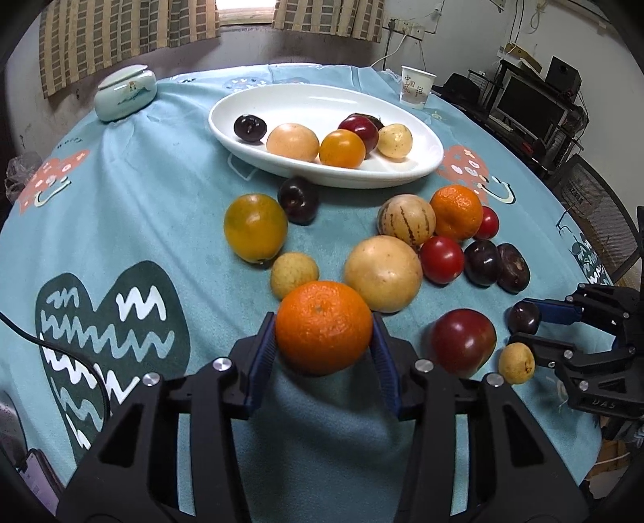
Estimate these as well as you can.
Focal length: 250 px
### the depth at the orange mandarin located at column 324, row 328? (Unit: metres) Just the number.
0.096

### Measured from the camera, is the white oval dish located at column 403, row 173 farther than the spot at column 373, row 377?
yes

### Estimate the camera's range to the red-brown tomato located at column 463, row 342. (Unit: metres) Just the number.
0.100

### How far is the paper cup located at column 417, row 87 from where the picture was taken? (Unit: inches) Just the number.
14.6

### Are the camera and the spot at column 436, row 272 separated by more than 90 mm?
yes

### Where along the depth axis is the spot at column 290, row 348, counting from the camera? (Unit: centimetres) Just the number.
9.9

